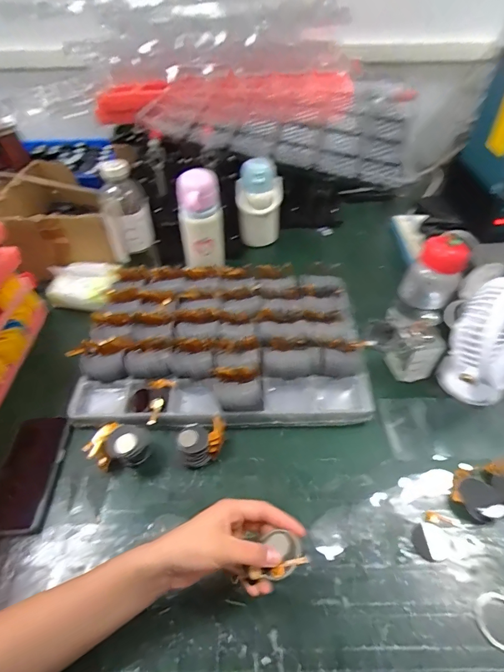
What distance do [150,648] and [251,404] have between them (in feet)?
0.962

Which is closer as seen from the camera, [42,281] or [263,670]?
[263,670]

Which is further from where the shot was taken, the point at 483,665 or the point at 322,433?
the point at 322,433

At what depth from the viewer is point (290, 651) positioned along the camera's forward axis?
14.97 inches

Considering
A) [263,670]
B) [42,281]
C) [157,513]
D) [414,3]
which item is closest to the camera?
[263,670]

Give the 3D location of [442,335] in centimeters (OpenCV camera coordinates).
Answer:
(28.4, 0.0, 55.1)

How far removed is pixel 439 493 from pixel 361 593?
0.164 meters

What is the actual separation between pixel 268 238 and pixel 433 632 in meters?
0.735

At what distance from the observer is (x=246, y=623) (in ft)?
1.300

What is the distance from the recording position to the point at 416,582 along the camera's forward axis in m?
0.419

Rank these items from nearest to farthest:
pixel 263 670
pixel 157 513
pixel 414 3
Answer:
pixel 263 670, pixel 157 513, pixel 414 3

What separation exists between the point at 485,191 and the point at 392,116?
0.207m

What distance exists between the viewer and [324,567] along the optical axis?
429 millimetres

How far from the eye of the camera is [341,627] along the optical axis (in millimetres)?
393

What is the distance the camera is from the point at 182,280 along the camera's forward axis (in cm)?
71.9

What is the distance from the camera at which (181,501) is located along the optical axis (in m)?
0.478

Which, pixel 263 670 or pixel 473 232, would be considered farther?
pixel 473 232

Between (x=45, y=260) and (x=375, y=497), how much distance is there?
74.5cm

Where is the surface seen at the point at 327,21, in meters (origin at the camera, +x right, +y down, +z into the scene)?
(0.149, -0.620, 0.730)

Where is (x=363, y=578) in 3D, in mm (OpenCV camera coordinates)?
(127, 276, 421)

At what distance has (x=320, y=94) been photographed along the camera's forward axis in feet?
2.300

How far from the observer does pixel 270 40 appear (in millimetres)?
727

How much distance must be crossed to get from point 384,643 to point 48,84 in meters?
1.474
